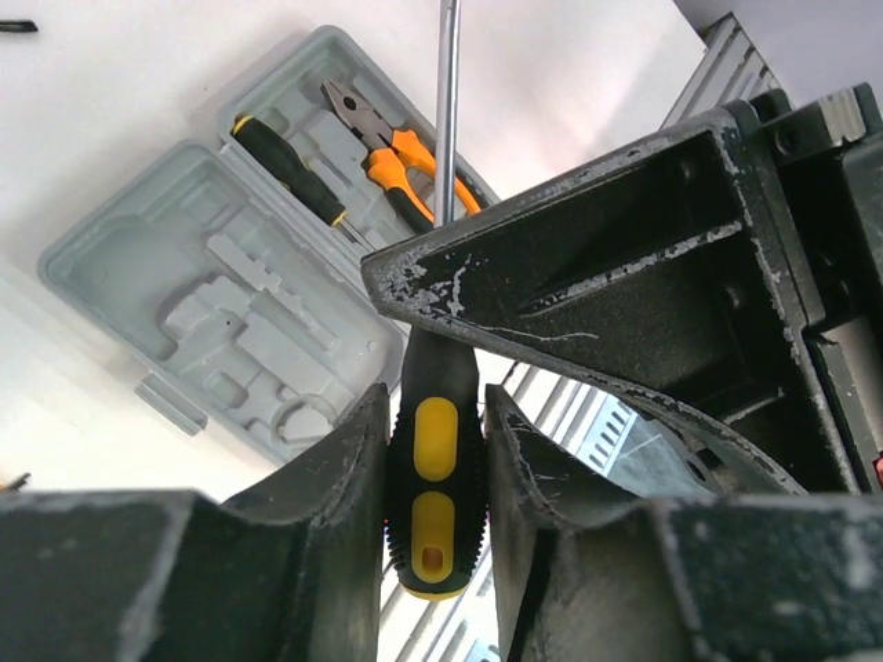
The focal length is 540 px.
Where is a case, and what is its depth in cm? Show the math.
Position in the image: (228, 288)
Opposite edges: (187, 142), (383, 381)
Size in the image = √((383 − 187)² + (381 − 142)²) = 309 px
Actual size ≈ 19.3 cm
Depth = focal length × actual size / size in the image = 540 × 19.3 / 309 = 33.7 cm
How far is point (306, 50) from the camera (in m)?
0.360
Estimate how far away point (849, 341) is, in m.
0.109
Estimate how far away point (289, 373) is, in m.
0.334
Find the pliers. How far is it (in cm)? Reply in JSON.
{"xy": [396, 151], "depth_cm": 38.0}
